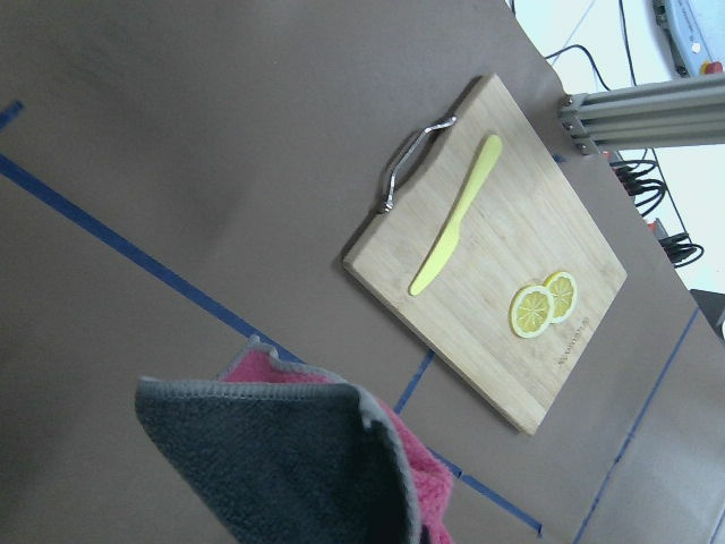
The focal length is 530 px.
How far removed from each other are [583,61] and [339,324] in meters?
0.543

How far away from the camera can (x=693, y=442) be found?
0.844 meters

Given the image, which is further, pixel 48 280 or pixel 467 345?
pixel 467 345

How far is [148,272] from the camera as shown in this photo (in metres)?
0.380

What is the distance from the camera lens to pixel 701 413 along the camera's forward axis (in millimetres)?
845

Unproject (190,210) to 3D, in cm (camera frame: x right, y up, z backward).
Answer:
(-12.7, 4.8, -38.9)

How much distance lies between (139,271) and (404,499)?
0.295 metres

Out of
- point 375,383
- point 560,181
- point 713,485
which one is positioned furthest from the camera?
point 713,485

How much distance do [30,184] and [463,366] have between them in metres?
0.401

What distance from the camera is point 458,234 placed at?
0.504 metres

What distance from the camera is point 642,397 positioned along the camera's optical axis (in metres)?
0.745

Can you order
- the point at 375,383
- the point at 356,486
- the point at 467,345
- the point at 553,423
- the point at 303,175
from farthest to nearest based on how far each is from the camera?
the point at 553,423, the point at 467,345, the point at 375,383, the point at 303,175, the point at 356,486

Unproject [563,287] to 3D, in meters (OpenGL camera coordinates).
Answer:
(0.226, -0.014, -0.595)

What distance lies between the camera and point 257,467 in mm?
154

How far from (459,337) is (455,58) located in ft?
0.877

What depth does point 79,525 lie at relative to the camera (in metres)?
0.378

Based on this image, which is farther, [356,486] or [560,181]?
[560,181]

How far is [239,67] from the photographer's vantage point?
39.4 cm

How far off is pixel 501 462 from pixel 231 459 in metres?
0.519

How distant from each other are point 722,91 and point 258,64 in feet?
1.266

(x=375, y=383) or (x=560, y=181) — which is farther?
(x=560, y=181)

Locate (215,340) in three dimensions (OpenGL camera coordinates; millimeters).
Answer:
(-115, -51, -412)

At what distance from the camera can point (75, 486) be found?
373mm
